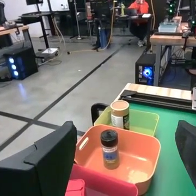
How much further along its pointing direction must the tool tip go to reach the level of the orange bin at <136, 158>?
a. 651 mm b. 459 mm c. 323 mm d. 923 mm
c.
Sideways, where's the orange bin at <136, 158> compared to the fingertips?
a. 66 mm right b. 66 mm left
a.
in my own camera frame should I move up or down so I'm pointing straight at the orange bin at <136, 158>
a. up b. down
b.
